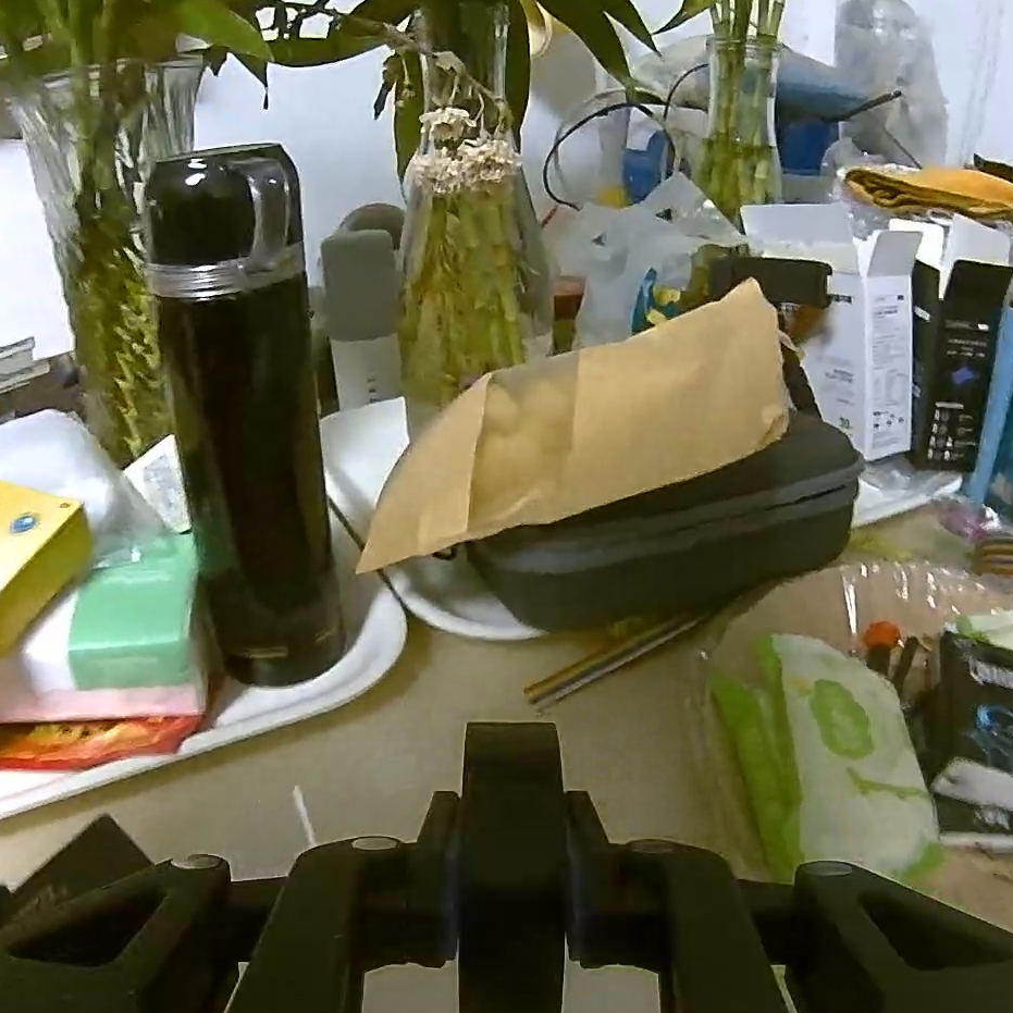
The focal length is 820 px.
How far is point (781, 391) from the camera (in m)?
0.29
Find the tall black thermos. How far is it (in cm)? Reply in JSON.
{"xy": [245, 427], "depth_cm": 30.7}
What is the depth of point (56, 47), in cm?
27.8
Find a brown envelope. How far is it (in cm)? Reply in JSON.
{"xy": [598, 427], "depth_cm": 34.6}
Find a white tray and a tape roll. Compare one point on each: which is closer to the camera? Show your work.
White tray: at (348, 666), depth ~ 37.5 cm
Tape roll: at (511, 840), depth ~ 10.2 cm
Compare the depths: 10.2 < 37.5
Closer to the camera: tape roll
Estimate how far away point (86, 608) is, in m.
0.33
